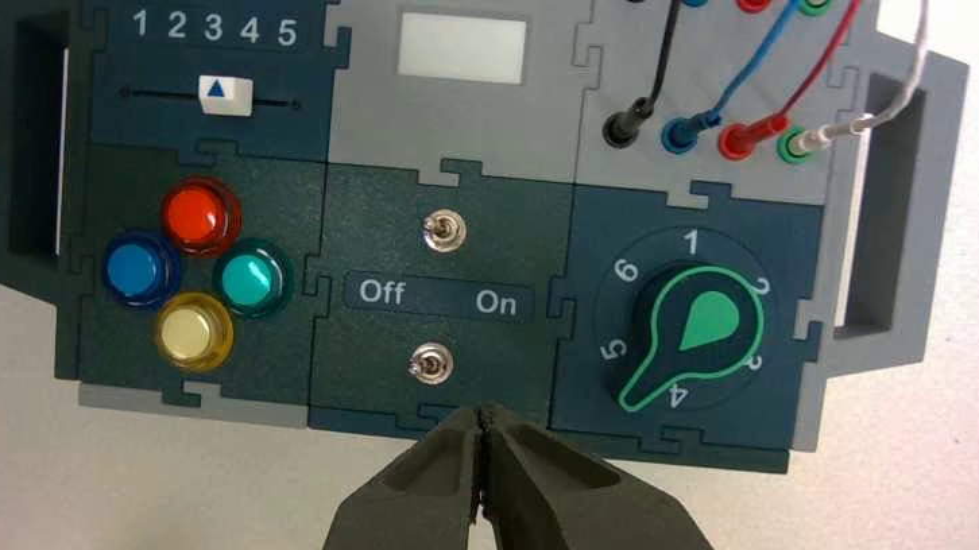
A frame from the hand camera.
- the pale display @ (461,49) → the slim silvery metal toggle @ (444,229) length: 7.2cm
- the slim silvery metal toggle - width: 1.8cm
